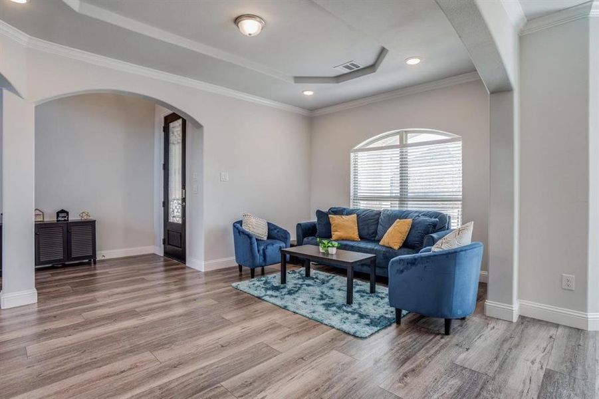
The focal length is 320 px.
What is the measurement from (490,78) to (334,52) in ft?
5.52

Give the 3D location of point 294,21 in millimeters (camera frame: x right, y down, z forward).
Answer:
(-44, -1674, 3027)

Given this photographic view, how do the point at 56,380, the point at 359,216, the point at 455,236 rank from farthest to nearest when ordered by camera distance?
1. the point at 359,216
2. the point at 455,236
3. the point at 56,380

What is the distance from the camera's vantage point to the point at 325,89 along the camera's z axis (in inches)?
193

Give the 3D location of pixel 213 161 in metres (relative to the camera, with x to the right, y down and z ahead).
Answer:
(-1.30, -0.57, 4.83)

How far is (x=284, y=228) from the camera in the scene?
5895 millimetres

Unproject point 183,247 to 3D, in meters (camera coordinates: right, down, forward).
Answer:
(-1.89, 0.77, 5.24)

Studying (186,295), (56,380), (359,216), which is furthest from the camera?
(359,216)

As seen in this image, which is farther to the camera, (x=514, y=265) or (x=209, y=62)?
(x=209, y=62)

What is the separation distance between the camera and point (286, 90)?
4.96 m

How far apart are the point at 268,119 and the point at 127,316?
12.3 ft

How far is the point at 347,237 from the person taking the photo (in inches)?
187

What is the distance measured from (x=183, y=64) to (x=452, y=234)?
3.57m

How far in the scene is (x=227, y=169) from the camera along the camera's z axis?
5023 millimetres

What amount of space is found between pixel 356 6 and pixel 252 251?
305cm

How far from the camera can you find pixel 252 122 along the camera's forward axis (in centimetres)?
537

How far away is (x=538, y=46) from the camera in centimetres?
296

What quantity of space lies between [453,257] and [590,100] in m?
1.81

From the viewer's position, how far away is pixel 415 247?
403 cm

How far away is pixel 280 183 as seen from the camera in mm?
5809

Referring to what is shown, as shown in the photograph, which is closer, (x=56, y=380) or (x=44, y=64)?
(x=56, y=380)

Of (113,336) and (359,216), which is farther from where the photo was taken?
(359,216)

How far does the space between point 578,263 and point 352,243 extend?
2.41 metres
